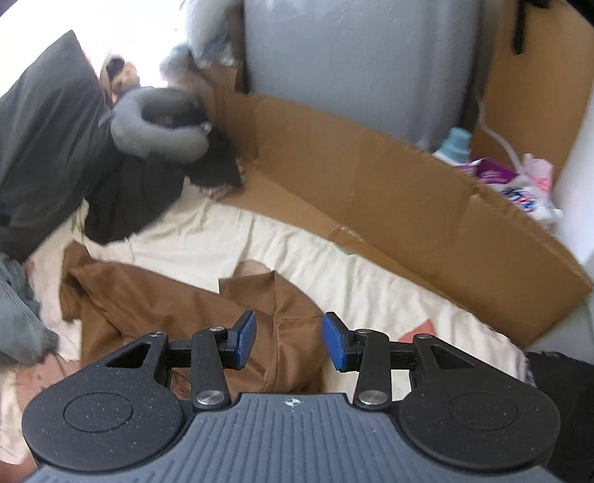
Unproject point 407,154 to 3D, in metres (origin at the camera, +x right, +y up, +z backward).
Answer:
(0.166, 0.149, -0.381)

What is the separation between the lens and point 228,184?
0.643 metres

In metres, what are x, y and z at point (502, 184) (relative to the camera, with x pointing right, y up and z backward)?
(0.319, 0.106, -0.338)

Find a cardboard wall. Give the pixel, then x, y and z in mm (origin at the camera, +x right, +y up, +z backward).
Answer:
(390,193), at (155, 99, -445)

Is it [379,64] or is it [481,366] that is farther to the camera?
[379,64]

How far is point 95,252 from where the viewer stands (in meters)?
0.481

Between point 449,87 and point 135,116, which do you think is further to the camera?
point 135,116

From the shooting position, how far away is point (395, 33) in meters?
0.308

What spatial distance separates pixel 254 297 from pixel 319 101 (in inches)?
14.87

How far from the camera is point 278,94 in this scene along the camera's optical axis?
1.717ft

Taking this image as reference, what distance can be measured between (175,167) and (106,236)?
21.5cm

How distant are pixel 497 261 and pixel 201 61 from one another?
703 millimetres

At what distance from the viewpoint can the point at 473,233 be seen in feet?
1.140

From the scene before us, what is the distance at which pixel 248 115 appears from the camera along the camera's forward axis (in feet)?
1.944

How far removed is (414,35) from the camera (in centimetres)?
29.6

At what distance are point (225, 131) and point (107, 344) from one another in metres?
0.591

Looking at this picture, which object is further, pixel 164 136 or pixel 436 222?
pixel 164 136

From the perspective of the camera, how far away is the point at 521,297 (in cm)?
32.5
